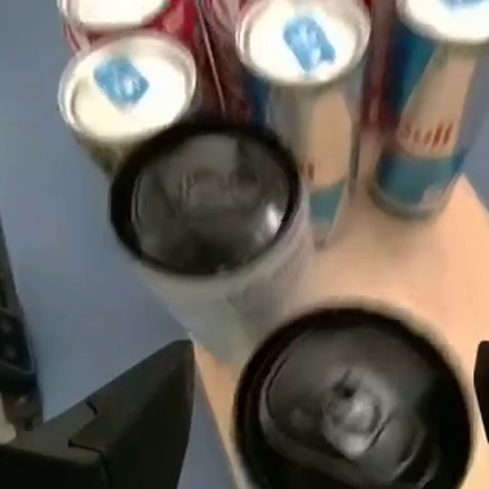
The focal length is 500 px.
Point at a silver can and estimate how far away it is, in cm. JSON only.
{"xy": [126, 94], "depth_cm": 18.0}
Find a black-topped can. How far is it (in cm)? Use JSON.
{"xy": [208, 192], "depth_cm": 13.9}
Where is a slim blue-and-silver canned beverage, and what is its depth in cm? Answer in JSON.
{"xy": [454, 33], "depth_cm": 18.8}
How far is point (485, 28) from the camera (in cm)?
18.9
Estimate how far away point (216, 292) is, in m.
0.13
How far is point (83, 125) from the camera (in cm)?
17.6
